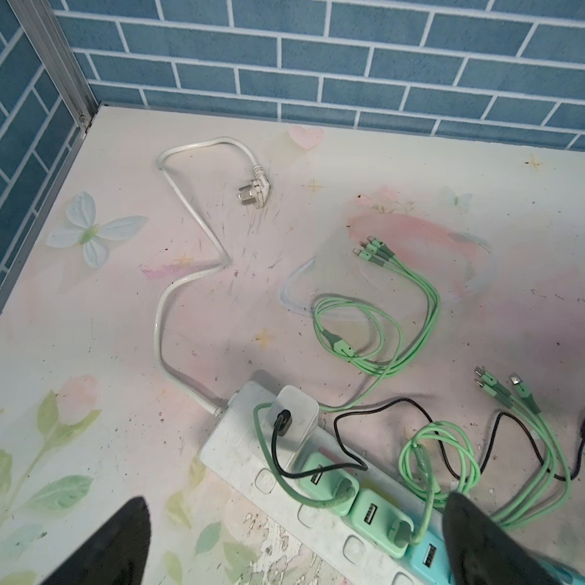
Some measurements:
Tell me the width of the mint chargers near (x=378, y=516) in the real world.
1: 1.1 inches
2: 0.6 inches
1

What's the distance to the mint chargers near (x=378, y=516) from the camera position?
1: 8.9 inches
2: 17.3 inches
1

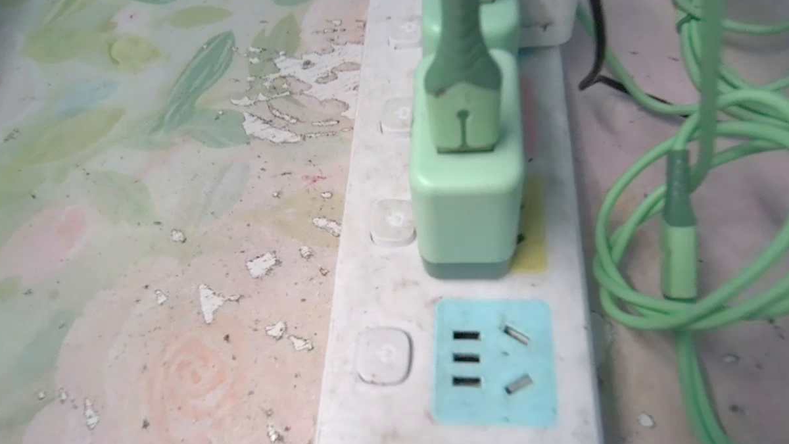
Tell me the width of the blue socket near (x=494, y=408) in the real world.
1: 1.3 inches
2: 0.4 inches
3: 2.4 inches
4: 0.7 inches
1

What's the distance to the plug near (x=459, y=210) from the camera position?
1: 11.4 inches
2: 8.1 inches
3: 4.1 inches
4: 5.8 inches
3

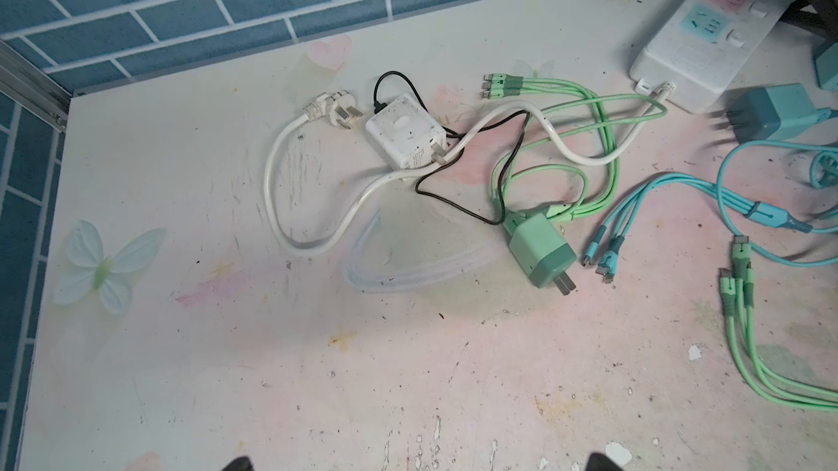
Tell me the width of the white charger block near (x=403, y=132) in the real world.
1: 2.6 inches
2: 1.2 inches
1

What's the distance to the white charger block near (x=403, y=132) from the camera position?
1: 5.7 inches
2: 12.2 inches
2

